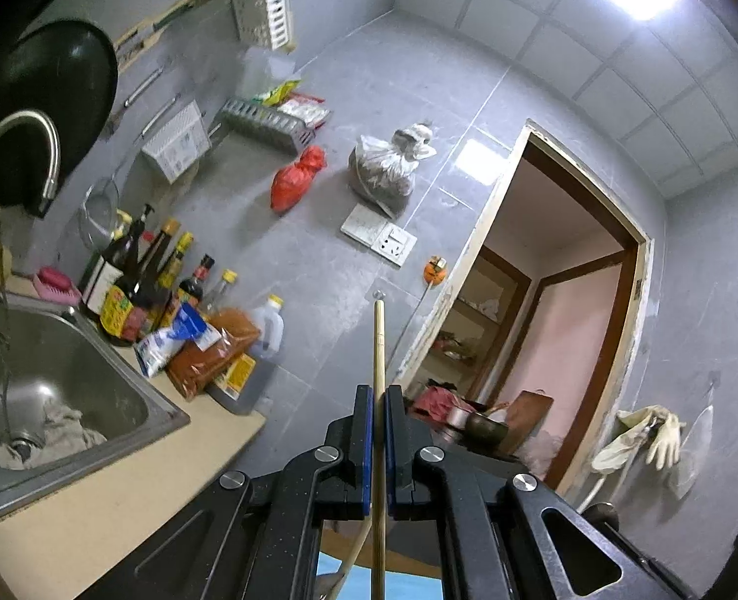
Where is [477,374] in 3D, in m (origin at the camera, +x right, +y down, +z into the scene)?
(0.754, 0.511, 1.972)

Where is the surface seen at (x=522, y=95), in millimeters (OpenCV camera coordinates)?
(591, -814, 879)

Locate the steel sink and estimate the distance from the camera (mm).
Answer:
(142, 430), 280 mm

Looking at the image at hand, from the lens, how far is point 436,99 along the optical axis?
2.677 feet

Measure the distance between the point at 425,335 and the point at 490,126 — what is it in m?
0.721

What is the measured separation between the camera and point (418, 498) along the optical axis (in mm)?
64

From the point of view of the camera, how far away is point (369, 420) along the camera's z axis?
95 mm

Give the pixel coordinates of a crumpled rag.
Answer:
(58, 430)

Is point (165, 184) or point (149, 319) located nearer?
point (149, 319)

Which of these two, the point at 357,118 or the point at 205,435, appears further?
the point at 357,118

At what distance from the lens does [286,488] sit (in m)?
0.063

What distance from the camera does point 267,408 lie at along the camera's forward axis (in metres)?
0.635

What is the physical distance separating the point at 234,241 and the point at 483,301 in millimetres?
1881

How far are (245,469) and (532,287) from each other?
2.155m

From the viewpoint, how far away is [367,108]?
78.1cm

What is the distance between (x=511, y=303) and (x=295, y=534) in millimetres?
2273

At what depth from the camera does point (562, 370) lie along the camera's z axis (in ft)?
4.260

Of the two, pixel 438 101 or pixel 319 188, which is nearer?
pixel 319 188

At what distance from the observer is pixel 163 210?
0.626 m
